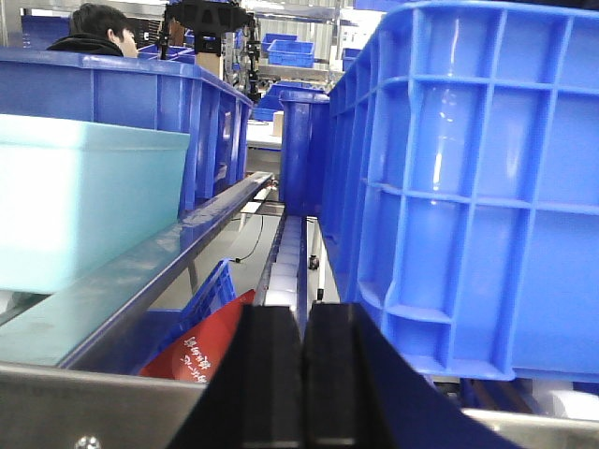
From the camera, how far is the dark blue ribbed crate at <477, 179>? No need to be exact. ~21 centimetres
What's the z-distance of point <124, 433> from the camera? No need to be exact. ~18 centimetres
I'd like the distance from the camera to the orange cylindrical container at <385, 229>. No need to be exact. no orange cylindrical container in this image
